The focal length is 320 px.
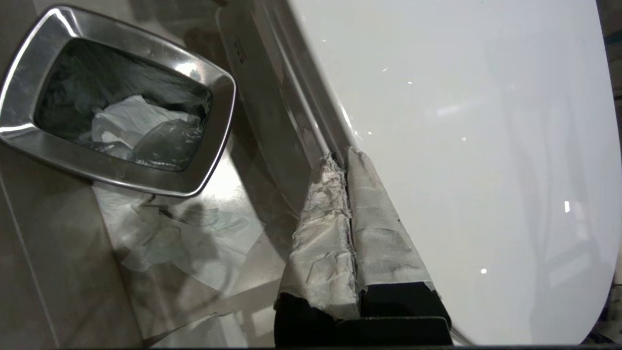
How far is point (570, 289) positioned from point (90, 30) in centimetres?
60.2

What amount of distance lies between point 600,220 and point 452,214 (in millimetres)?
212

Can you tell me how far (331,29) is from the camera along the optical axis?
0.264 meters

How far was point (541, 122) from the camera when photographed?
33.9cm

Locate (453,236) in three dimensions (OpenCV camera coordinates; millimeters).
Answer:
(134, 58, 300)

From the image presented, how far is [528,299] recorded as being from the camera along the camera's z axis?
32.6cm

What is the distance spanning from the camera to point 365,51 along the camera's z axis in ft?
0.894

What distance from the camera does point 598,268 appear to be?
36.1 centimetres

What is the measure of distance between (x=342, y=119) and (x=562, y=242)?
0.284m

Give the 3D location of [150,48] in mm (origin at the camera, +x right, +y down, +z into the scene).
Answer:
(-188, -148, 377)

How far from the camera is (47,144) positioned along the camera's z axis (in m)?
0.334

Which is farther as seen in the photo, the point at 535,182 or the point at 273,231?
the point at 273,231

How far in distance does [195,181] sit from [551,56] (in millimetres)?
419

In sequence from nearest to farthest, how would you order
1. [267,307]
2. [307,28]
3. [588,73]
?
[307,28] < [588,73] < [267,307]

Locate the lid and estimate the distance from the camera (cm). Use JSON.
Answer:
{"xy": [464, 144], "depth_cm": 30.5}

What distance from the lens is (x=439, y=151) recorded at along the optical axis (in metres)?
0.295

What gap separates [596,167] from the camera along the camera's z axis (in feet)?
1.209

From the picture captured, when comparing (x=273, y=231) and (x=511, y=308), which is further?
(x=273, y=231)
